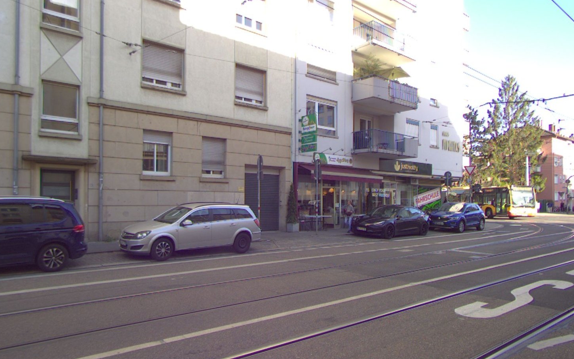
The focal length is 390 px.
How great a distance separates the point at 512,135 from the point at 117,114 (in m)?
63.9

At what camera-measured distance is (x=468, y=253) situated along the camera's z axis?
36.1 feet

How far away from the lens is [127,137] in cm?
1358

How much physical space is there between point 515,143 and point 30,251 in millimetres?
63290

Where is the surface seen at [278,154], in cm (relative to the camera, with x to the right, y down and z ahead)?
(-40, -114, 1847)

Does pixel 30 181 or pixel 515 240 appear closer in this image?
pixel 30 181

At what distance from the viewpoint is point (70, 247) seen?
8.75 m

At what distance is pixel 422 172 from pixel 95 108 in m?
21.1

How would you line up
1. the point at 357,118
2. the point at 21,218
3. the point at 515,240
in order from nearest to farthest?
the point at 21,218 < the point at 515,240 < the point at 357,118

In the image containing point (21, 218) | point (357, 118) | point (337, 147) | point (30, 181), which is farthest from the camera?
point (357, 118)

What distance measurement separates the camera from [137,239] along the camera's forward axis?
32.7ft

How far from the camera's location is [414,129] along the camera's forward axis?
26.7 metres

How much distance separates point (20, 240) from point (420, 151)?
24.1m

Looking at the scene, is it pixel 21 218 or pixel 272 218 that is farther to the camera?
pixel 272 218

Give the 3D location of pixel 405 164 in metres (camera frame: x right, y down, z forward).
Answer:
(7.59, -0.89, 25.81)

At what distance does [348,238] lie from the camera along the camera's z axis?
15.9 meters

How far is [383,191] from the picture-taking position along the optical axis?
25.2 metres

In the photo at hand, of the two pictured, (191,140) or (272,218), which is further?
(272,218)

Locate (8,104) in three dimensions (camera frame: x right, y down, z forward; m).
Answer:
(-8.42, -2.17, 11.17)

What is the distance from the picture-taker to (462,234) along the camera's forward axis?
17880mm

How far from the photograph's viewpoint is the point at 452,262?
9463 millimetres

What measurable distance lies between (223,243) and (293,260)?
4403mm

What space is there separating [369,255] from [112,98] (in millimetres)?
9860
